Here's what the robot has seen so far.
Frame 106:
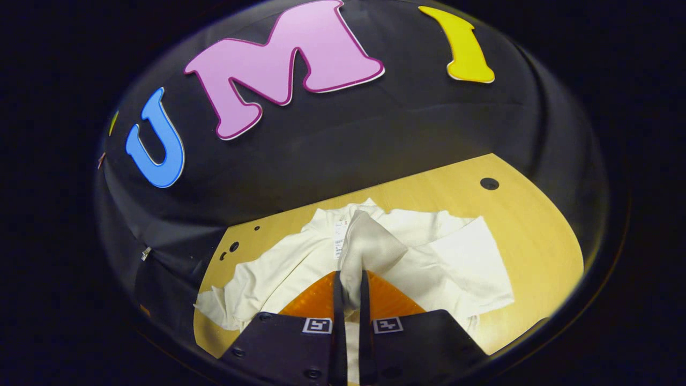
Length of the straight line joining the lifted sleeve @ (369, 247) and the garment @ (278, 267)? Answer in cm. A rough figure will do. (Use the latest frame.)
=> About 33 centimetres.
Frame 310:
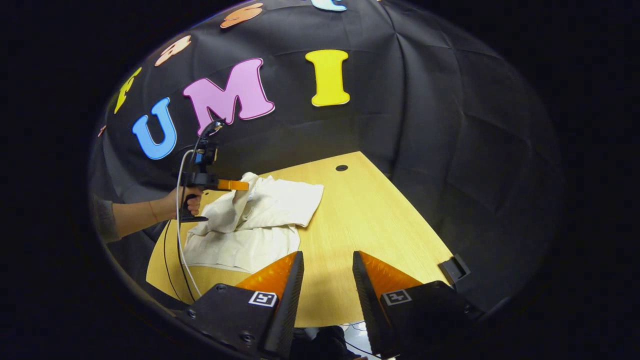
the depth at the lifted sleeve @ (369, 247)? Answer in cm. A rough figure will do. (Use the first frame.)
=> About 16 centimetres.
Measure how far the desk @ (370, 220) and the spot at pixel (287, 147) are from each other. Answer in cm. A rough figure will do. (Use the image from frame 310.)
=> About 52 centimetres.
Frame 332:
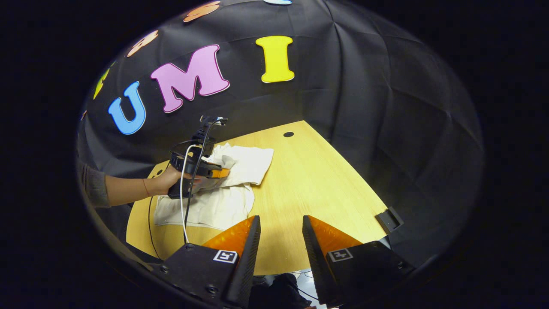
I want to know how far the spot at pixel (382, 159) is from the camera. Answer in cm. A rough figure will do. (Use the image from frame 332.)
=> About 59 centimetres.
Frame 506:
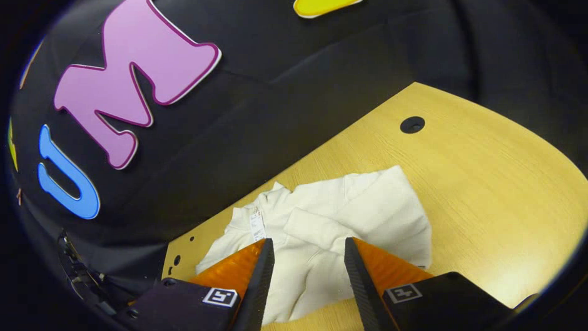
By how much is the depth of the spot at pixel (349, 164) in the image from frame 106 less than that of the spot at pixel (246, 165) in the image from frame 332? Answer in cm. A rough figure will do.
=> 10 centimetres.
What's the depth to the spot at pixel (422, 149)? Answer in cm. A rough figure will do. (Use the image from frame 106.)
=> About 41 centimetres.
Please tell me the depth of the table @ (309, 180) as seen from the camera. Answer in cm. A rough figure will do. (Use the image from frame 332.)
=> About 43 centimetres.
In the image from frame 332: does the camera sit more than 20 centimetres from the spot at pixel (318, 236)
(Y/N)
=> N.
